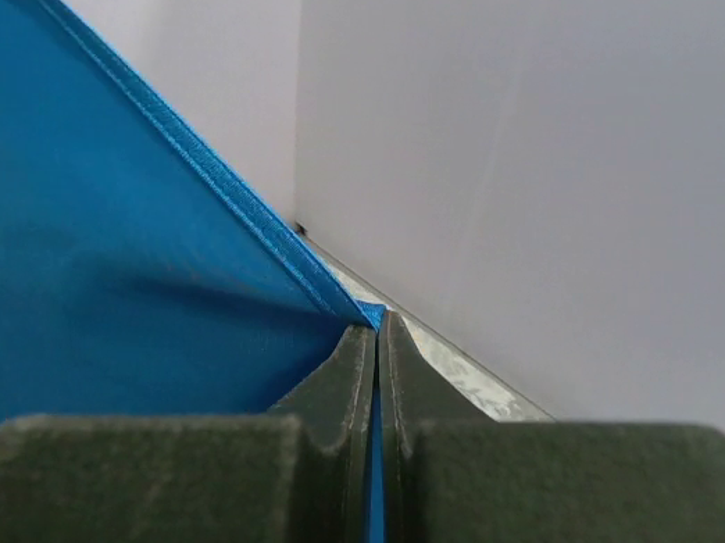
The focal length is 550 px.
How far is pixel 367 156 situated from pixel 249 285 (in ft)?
2.467

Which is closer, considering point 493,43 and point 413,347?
point 413,347

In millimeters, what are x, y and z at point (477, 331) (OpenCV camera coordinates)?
(182, 94, 862)

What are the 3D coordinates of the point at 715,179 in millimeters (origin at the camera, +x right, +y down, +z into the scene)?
(361, -93, 536)

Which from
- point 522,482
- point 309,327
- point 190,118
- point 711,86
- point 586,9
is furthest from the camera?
point 190,118

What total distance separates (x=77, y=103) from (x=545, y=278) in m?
0.651

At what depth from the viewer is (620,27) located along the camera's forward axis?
544 mm

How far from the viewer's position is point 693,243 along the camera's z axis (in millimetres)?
576

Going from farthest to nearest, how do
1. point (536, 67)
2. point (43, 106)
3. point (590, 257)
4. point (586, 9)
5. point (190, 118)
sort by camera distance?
point (190, 118), point (590, 257), point (536, 67), point (586, 9), point (43, 106)

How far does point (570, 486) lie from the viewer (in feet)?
0.102

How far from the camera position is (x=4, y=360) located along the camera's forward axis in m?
0.198

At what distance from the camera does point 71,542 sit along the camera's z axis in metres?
0.031

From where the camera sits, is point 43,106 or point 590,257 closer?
point 43,106

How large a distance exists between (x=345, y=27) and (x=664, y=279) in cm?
56.7

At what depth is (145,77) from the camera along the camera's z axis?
2.411 ft

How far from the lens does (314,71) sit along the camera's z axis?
0.894m

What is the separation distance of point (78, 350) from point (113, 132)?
0.244 feet

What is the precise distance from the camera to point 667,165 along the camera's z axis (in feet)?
1.852

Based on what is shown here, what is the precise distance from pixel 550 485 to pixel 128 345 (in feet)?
0.572

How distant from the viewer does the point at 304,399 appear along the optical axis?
89mm

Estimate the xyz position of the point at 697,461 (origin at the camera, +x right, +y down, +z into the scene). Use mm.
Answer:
(20, 11, 32)

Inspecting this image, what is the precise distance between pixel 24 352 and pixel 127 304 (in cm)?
4.8
